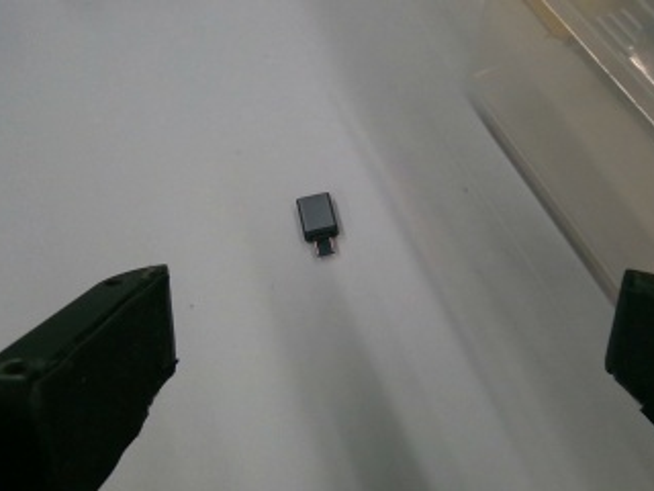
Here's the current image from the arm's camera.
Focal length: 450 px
Query: How long is the small adapter at <319, 224>, measured along its longest visible side? Answer in inches. Round it.
Result: roughly 1 in
Query: Let me know the depth of the small adapter at <319, 224>. Answer in inches. Round it.
Result: roughly 7 in
